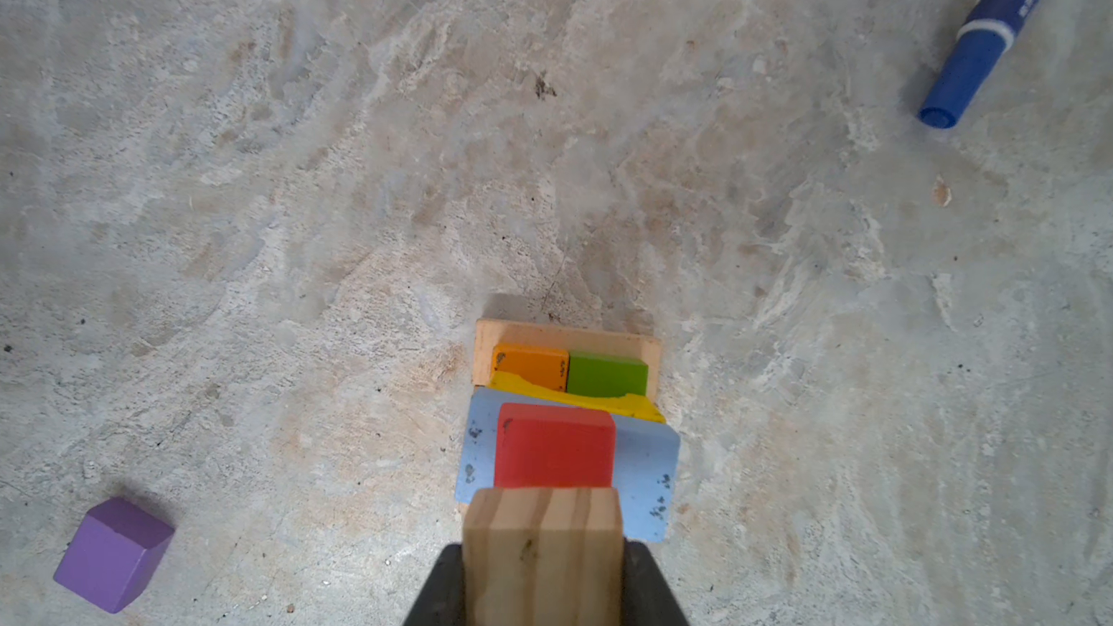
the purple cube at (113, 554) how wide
~34 mm
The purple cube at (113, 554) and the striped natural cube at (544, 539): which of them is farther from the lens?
the purple cube
